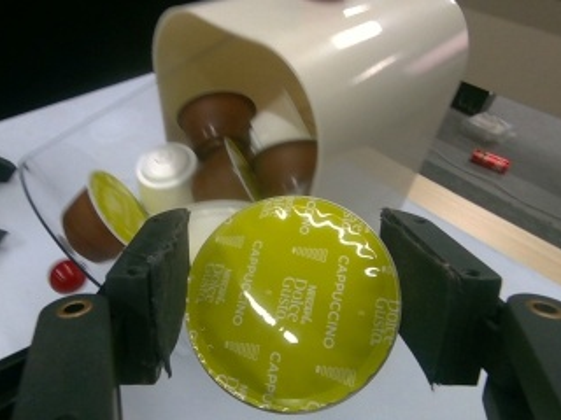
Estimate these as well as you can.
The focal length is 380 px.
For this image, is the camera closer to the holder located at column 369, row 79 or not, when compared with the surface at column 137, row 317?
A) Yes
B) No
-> B
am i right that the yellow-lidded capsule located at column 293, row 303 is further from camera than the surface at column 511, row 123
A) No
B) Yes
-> A
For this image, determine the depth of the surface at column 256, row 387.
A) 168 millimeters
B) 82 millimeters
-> B
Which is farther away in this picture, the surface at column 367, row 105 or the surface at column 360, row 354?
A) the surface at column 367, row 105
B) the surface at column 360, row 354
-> A
